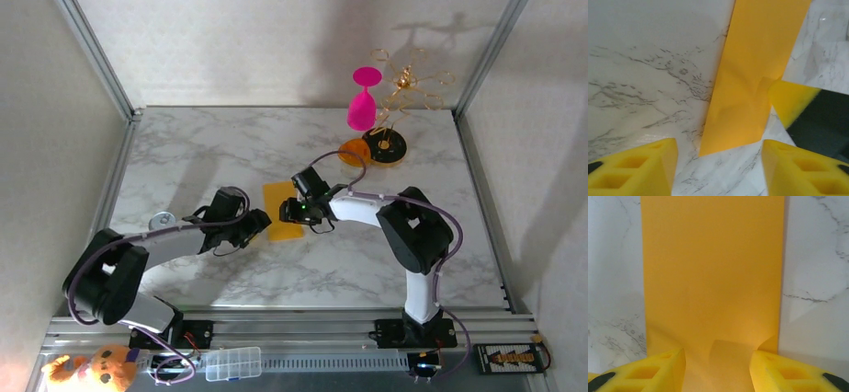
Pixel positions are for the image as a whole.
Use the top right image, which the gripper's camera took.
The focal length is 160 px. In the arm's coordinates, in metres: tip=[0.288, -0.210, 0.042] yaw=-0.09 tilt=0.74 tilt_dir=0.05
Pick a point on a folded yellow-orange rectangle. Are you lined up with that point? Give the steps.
Folded yellow-orange rectangle: pixel (751, 73)
Going straight down, the gripper lands at: (690, 124)
Gap right in the image ≈ 0.063 m
Gap up in the image ≈ 0.028 m
Image right, in the arm's axes = (cos(yaw), sin(yaw)) = (cos(-0.09), sin(-0.09)) = (0.996, -0.090)
Image up, in the arm's axes = (-sin(yaw), cos(yaw)) = (0.090, 0.996)
Move = gap right × image right + gap up × image up = 0.063 × (0.996, -0.090) + 0.028 × (0.090, 0.996) = (0.065, 0.022) m
New position = tip + move = (0.288, -0.210) + (0.065, 0.022) = (0.353, -0.188) m
Distance to move = √(0.065² + 0.022²) = 0.069 m
Lined up (within 0.02 m)? 0.069 ≥ 0.02, so no
